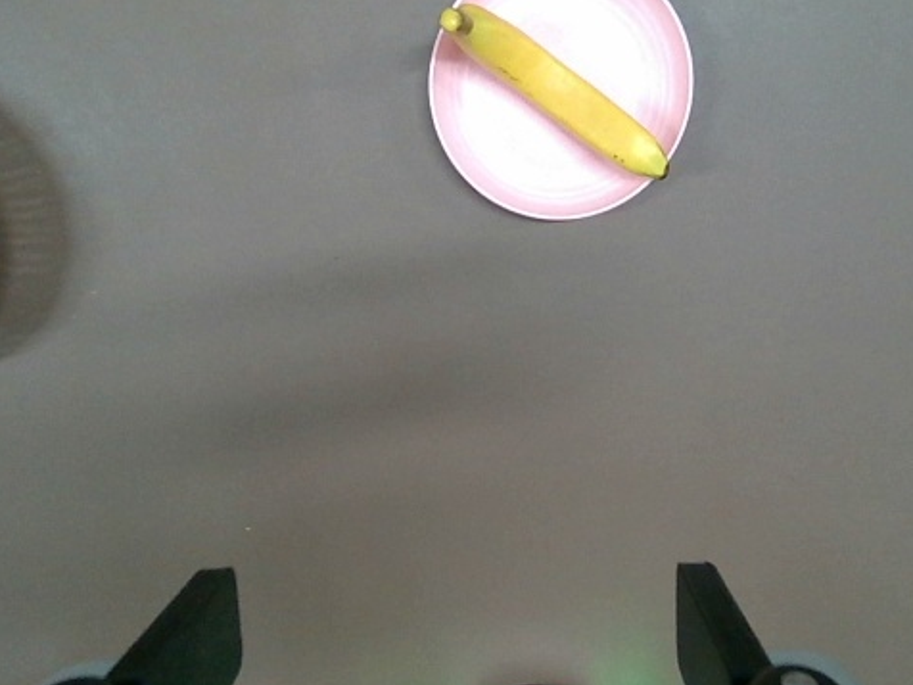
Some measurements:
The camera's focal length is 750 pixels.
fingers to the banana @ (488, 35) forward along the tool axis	38.8 centimetres.
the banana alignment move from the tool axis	Right by 0.1 centimetres and up by 20.8 centimetres.
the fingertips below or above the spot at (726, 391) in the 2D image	Below.
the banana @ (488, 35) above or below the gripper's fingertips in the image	Above.
